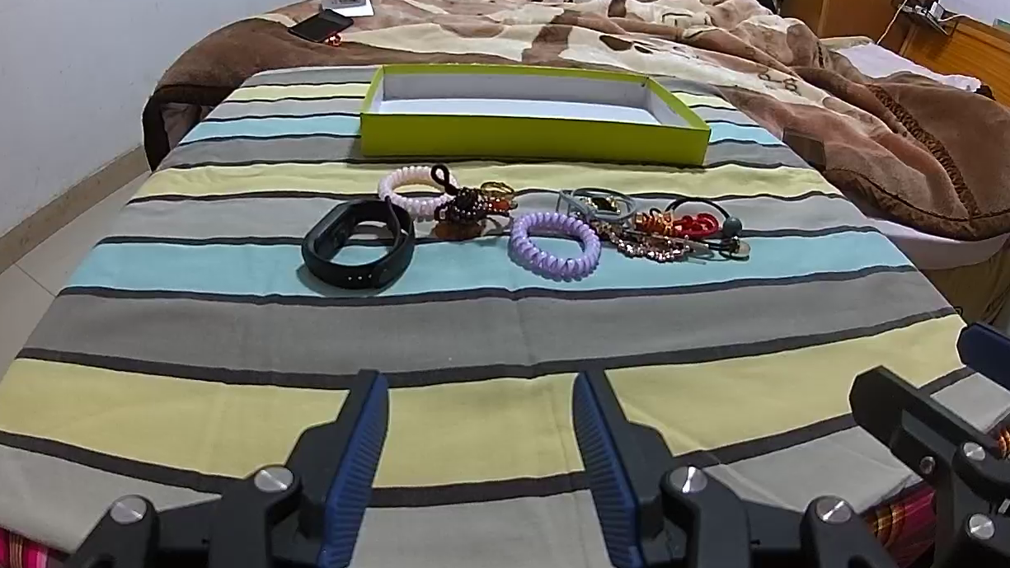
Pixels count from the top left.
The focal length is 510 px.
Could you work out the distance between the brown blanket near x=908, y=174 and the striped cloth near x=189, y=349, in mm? around 931 mm
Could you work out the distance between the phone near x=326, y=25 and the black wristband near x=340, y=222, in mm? around 868 mm
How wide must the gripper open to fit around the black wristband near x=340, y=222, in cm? around 5.9 cm
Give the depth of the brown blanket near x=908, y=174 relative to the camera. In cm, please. around 59.5 cm
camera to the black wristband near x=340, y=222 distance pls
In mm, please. around 273 mm
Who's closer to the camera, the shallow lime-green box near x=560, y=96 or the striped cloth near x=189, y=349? the striped cloth
